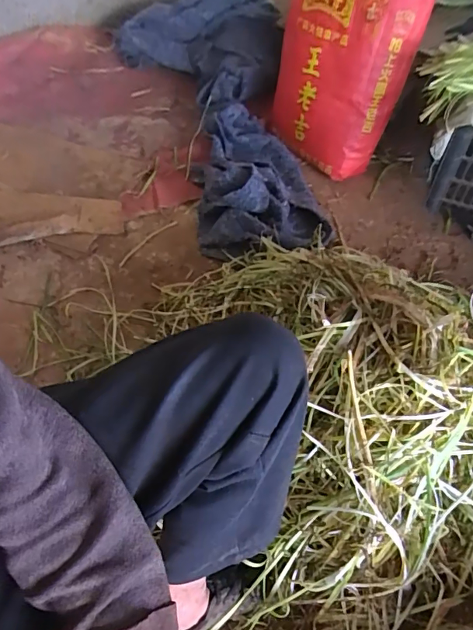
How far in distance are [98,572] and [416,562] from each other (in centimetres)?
43.8

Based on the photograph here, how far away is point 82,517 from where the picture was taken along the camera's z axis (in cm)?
31.7

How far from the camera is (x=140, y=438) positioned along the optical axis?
362 millimetres

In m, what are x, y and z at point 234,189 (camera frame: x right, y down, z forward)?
(-0.004, -0.267, 1.065)

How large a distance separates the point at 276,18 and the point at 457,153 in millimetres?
690

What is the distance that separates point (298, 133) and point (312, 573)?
1074 mm

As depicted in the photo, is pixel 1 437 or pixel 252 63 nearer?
pixel 1 437

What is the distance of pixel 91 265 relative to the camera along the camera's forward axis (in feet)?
3.340

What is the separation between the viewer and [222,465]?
0.374m

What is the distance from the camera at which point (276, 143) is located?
127.2 cm

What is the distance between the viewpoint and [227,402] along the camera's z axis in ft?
1.171

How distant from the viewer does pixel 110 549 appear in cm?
31.4

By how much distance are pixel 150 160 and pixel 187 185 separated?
0.160m

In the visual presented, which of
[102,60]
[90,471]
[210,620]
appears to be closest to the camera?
[90,471]

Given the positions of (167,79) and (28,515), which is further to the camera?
(167,79)

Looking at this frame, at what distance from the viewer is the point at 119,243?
108.6 cm

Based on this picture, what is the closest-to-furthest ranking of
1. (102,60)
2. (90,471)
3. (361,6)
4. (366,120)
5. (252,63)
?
(90,471)
(361,6)
(366,120)
(252,63)
(102,60)

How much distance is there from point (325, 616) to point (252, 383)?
0.443m

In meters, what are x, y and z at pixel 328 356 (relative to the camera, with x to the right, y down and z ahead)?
(0.129, 0.065, 0.623)

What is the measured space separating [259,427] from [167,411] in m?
0.079

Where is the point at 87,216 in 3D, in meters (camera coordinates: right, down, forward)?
(-0.349, -0.216, 1.092)

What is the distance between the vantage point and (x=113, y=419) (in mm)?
376

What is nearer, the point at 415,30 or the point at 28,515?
the point at 28,515
